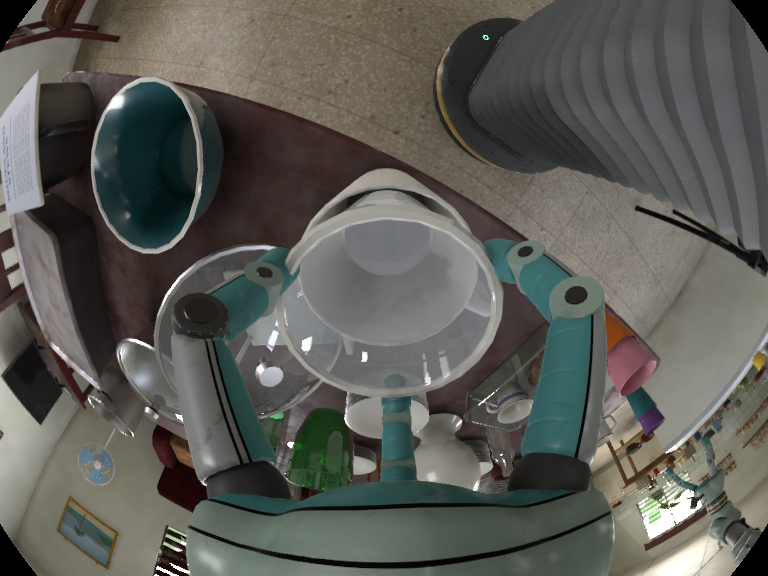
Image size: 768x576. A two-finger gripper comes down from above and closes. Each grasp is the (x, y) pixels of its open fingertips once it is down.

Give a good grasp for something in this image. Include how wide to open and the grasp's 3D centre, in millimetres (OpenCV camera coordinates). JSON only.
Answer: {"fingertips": [[254, 352], [295, 370]], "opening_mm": 51, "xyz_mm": [-124, 84, 285]}

